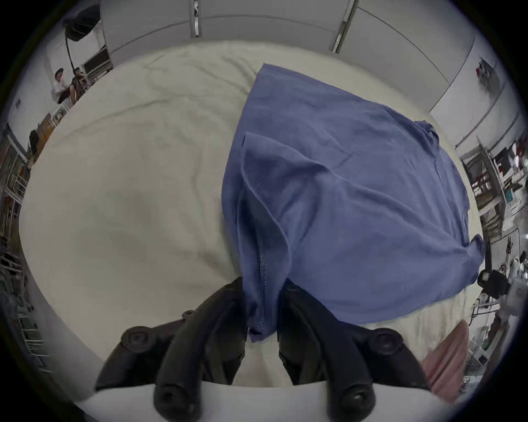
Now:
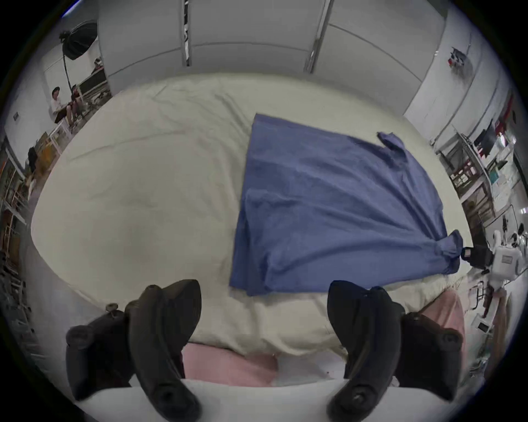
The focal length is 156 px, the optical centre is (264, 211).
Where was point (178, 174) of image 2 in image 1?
[144, 169]
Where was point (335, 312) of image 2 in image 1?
on the gripper
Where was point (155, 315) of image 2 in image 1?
on the gripper
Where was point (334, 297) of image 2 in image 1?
on the gripper
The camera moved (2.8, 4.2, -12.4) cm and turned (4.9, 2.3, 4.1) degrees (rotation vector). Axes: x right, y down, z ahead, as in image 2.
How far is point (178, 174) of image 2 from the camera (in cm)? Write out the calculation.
Same point in image 1: (144, 169)
Lens distortion: too large to triangulate
Depth ~ 23.8 cm
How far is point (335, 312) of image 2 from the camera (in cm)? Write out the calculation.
Same point in image 1: it moves with the camera, so can't triangulate
Depth ~ 7.7 cm
